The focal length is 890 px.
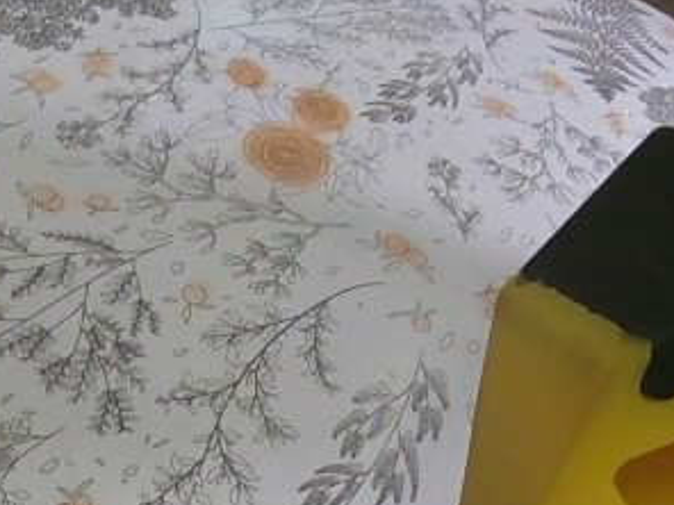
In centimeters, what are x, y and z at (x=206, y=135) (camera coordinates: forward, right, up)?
(39.7, -5.5, 4.9)

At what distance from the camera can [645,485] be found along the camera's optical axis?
0.289ft

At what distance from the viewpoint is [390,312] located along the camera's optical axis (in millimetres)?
354

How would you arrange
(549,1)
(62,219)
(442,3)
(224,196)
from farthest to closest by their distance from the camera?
(549,1) → (442,3) → (224,196) → (62,219)

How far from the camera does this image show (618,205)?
104mm

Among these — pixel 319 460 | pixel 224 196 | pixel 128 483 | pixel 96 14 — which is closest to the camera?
pixel 128 483

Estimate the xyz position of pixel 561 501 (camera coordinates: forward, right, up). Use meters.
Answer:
(0.085, 0.022, -0.025)

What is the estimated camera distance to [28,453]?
27.0cm

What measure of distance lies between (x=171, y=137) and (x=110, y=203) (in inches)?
1.97

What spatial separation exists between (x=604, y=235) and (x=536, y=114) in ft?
1.318

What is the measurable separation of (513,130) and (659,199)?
380 mm

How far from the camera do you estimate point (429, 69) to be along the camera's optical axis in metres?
0.487

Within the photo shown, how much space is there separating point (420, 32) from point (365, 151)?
119 mm

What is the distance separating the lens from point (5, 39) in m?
0.403

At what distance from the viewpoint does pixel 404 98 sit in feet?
1.507

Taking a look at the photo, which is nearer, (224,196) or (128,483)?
(128,483)

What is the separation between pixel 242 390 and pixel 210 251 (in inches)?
2.56

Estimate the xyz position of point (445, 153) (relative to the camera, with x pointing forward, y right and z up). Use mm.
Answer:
(439, 53, 48)

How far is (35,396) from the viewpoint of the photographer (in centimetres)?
28.5

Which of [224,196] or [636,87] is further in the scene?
[636,87]

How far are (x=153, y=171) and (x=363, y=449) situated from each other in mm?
146

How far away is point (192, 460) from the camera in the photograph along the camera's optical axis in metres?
0.284

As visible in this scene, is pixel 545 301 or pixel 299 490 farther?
pixel 299 490
